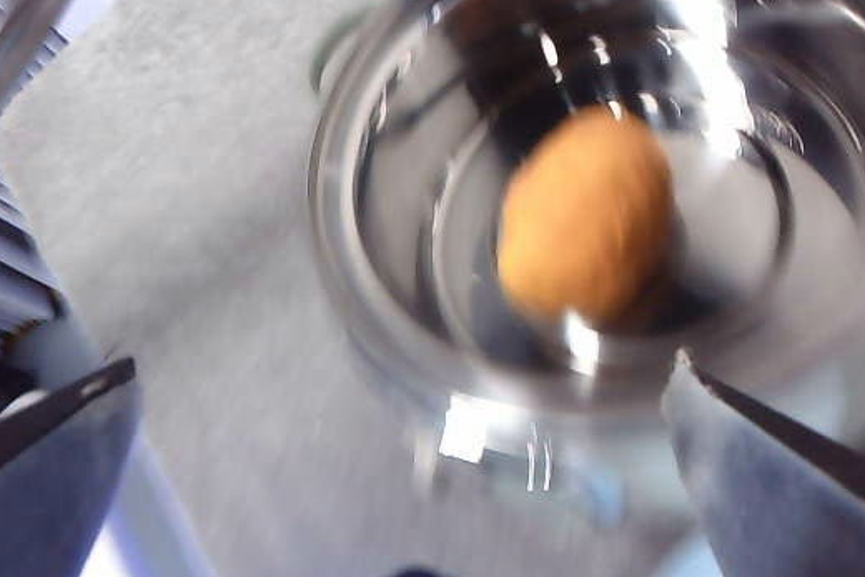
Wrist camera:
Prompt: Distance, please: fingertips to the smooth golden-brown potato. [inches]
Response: 6.6 in.

